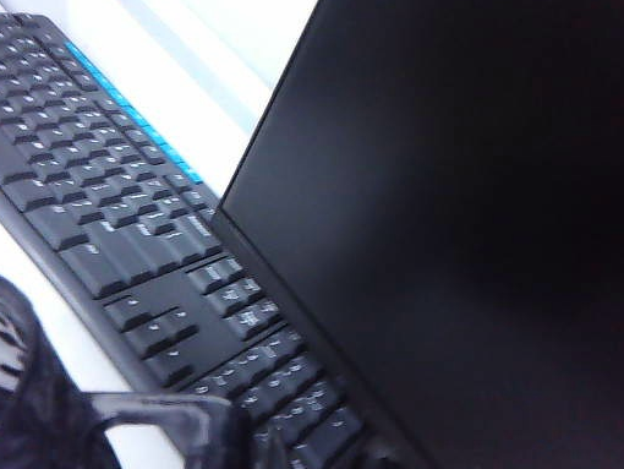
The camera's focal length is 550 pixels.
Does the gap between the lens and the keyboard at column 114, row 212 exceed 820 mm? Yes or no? no
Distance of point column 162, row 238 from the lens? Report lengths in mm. 362 mm.
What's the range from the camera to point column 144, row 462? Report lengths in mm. Close to 282 mm.
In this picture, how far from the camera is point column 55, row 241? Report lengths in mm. Roughly 323 mm from the viewpoint.
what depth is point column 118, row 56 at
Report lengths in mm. Close to 462 mm.
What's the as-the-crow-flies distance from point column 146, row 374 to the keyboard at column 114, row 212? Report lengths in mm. Close to 118 mm.
